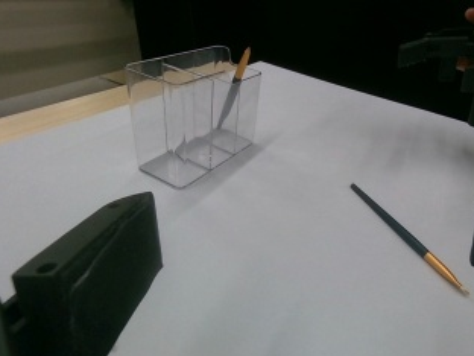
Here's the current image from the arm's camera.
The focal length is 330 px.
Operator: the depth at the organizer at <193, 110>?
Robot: It's about 0.277m away.
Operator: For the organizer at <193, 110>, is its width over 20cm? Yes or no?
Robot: No
